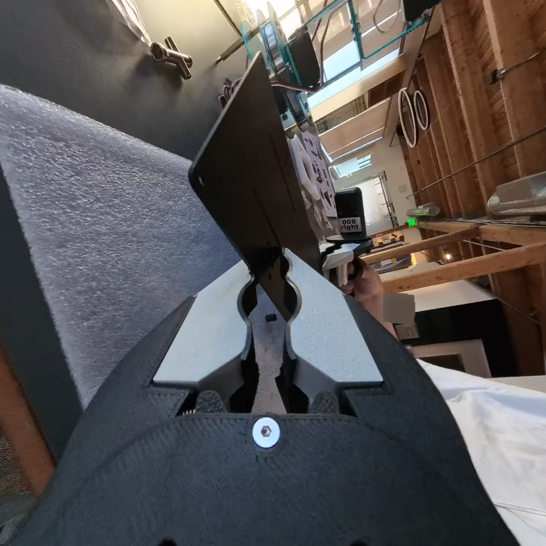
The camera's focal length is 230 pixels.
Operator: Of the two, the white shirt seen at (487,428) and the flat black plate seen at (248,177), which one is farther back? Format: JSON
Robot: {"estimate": "white shirt"}
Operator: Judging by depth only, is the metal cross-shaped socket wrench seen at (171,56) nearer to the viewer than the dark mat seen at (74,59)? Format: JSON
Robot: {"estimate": false}
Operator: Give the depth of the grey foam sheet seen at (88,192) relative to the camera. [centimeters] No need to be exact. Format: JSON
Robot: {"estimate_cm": 10}
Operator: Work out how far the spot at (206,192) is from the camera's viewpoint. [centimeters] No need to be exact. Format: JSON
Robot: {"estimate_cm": 8}
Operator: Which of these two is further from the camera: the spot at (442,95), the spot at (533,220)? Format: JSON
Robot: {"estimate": "spot at (442,95)"}
